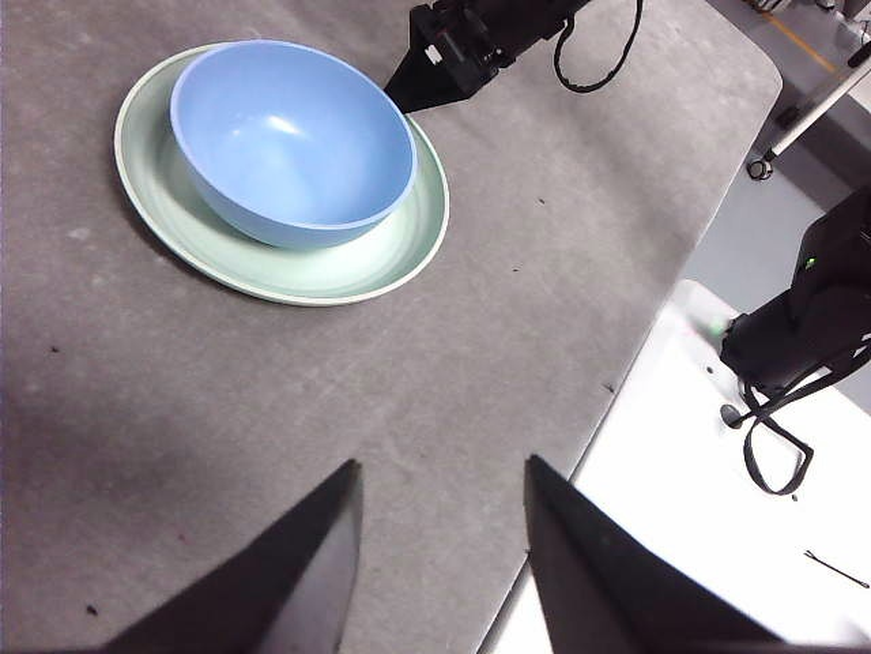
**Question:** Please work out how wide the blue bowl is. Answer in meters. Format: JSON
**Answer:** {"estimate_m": 0.133}

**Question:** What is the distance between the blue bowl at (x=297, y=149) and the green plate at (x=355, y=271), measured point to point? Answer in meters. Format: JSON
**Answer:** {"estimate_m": 0.094}

